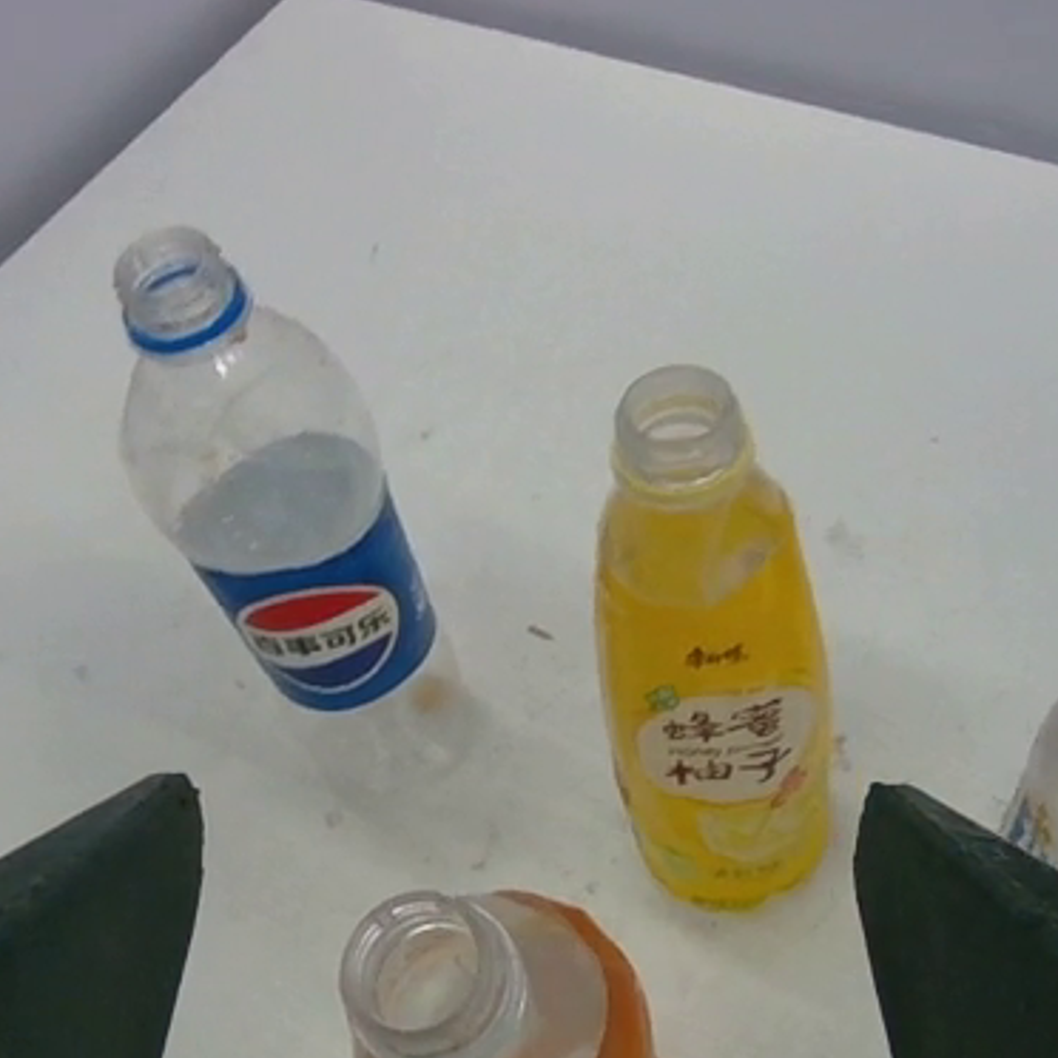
To close the gap between the Pepsi bottle @ (x=254, y=467) and the yellow juice bottle @ (x=706, y=621) by moving only the yellow juice bottle @ (x=706, y=621), which way should the arm slide it in the image, left or right?
left
From the camera's spot, on which side of the Pepsi bottle @ (x=254, y=467) should I tell someone to look for the yellow juice bottle @ (x=706, y=621), right or left?
right
